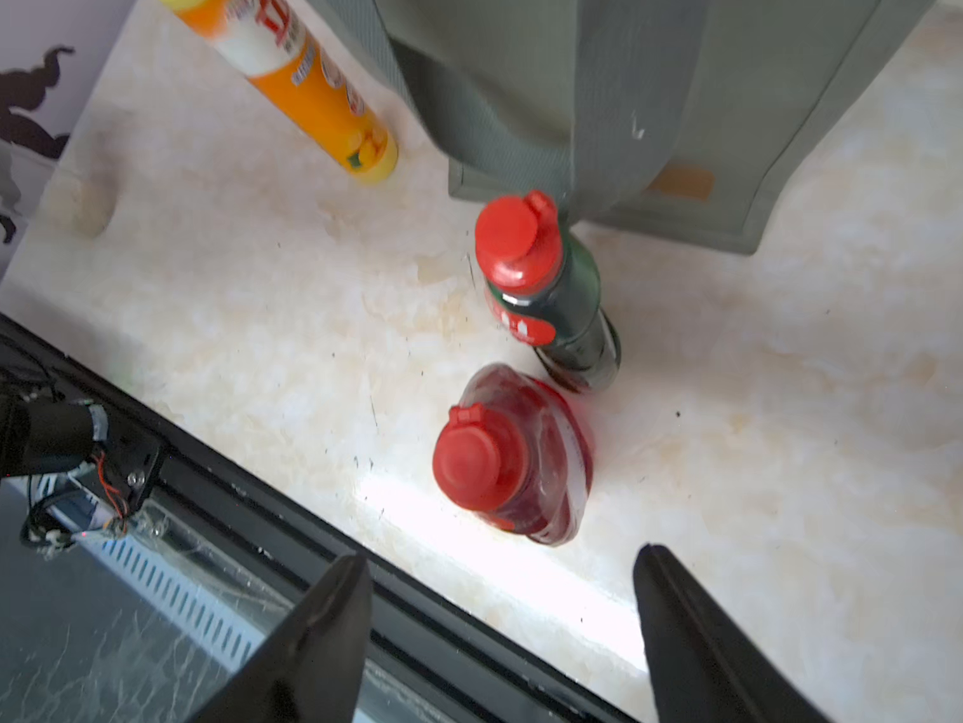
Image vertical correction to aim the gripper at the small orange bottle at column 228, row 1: up
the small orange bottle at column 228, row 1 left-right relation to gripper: left
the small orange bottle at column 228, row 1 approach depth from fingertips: 22.4 cm
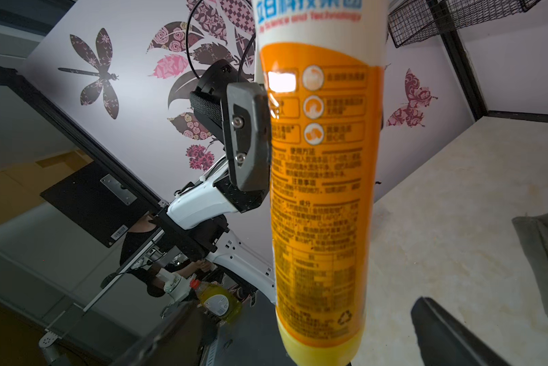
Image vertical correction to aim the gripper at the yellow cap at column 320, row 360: down
